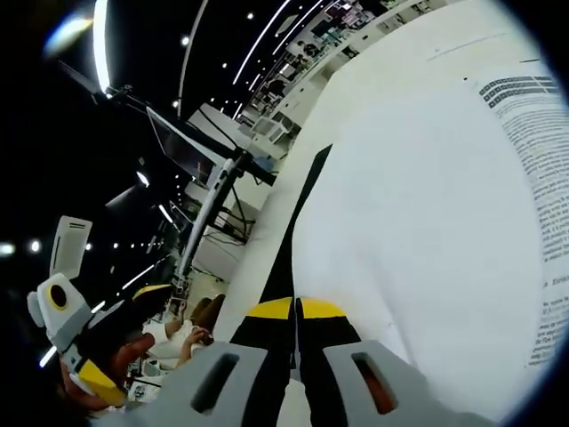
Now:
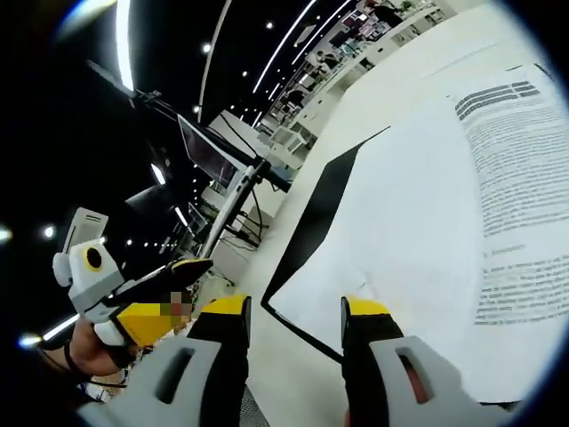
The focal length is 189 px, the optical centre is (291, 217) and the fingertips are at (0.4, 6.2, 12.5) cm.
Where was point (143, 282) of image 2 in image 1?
[111, 313]
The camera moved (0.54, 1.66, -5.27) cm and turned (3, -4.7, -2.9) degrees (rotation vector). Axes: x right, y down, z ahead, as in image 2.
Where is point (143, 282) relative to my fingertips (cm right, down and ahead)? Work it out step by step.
Same point in image 1: (111, 313)
Lens distortion: too large to triangulate
Depth by eye ~ 15.2 cm
Right of the camera ~ -16.4 cm
Down from the camera ~ 7.2 cm
Offset = (right, down, depth) - fingertips = (-16.4, 7.2, 15.2) - (0.4, 6.2, 12.5) = (-16.8, 1.0, 2.7) cm
Would the fingertips close on that exact spot? no
